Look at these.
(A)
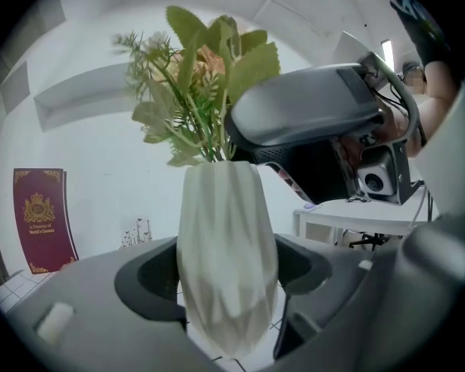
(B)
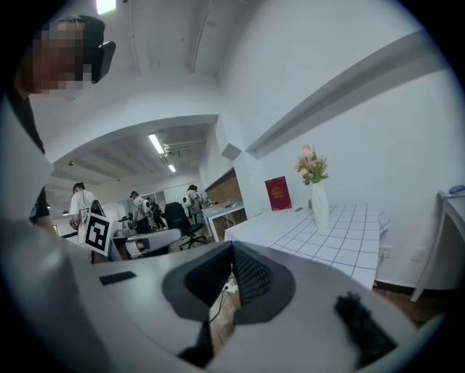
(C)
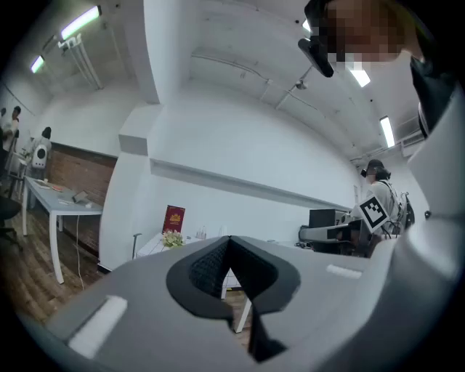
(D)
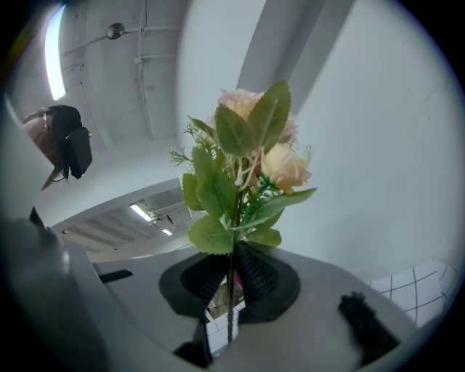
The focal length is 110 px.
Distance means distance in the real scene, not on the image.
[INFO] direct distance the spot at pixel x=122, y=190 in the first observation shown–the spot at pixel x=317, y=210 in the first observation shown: 103.6 cm
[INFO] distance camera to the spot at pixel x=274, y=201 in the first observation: 64.7 cm
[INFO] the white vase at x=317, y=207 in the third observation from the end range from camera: 40.8 cm
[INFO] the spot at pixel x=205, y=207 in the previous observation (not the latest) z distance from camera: 128.2 cm
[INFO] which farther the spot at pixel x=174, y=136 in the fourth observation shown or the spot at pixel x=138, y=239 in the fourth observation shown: the spot at pixel x=138, y=239 in the fourth observation shown
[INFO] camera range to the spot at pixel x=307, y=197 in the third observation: 153.1 cm
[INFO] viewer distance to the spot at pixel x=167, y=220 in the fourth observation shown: 357.0 cm
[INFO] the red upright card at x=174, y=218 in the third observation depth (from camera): 92.2 cm
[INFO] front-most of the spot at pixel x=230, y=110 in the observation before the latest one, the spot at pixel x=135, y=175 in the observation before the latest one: the spot at pixel x=135, y=175 in the observation before the latest one
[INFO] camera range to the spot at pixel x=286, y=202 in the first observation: 69.2 cm
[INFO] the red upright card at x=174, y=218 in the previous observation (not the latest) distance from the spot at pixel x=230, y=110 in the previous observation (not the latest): 162.6 cm
